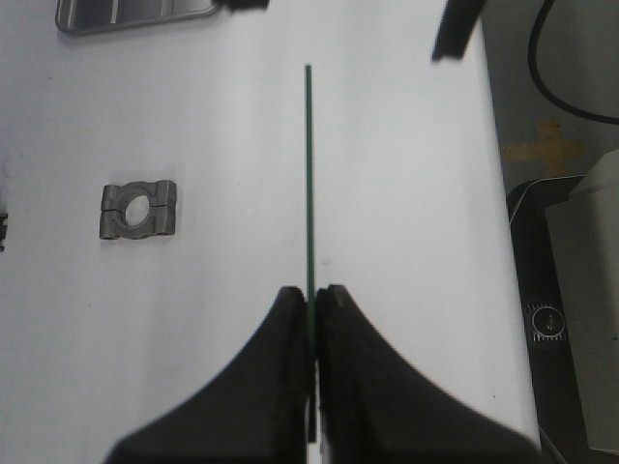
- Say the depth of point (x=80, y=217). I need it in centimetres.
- 35.1 centimeters
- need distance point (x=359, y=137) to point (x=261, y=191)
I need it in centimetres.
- 7.6 centimeters
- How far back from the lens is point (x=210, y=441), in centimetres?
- 5.6 centimeters
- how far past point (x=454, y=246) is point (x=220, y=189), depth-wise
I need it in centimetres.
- 4.4 centimeters
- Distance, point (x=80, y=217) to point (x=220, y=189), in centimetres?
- 10.8 centimeters
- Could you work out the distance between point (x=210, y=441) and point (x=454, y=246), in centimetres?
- 25.3 centimeters
